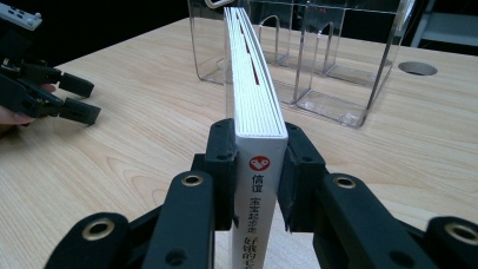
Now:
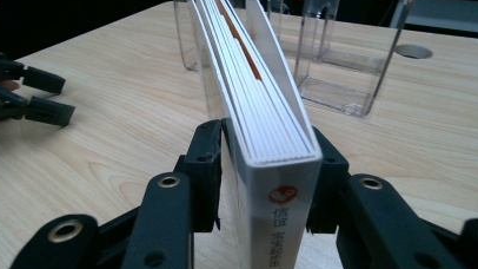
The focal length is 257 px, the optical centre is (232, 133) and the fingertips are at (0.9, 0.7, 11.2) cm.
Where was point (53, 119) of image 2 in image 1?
[82, 118]
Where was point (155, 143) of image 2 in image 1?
[166, 143]
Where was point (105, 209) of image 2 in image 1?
[118, 197]
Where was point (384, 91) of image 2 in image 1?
[382, 105]
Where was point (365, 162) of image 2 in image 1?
[354, 169]
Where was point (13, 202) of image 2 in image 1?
[43, 187]
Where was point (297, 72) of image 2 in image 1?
[297, 84]
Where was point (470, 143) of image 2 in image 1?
[459, 156]
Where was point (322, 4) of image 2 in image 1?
[326, 21]
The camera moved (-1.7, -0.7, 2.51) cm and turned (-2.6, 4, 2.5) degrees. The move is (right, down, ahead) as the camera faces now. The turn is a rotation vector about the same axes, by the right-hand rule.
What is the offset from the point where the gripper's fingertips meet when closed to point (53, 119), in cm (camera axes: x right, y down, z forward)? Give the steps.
Same point in image 1: (82, 118)
Lens distortion: small
With the camera's turn undone = (82, 118) rotated by (2.6, -4, -2.5) degrees = (56, 113)
Parallax in y = 113 - 119 = -6 px, too small to triangulate
Depth by eye ≈ 26.2 cm
Right of the camera ≈ -18.5 cm
Down from the camera ≈ -1.4 cm
Offset = (right, down, depth) - fingertips = (-18.5, -1.4, 26.2) - (0.9, 0.7, 11.2) = (-19.4, -2.1, 15.0) cm
Between the fingers? no
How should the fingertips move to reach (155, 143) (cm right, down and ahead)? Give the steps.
Same point in image 1: (166, 143)
Lens distortion: small
With the camera's turn undone = (166, 143) rotated by (2.6, -4, -2.5) degrees = (147, 135)
Parallax in x = 147 - 155 = -8 px, too small to triangulate
Depth by eye ≈ 24.9 cm
Right of the camera = (x - centre x) × depth / focal length = (155 - 232) × 24.9 / 257 = -7.5 cm
Down from the camera = (y - centre y) × depth / focal length = (143 - 133) × 24.9 / 257 = 1.0 cm
Offset = (right, down, depth) - fingertips = (-7.5, 1.0, 24.9) - (0.9, 0.7, 11.2) = (-8.4, 0.3, 13.7) cm
Between the fingers? no
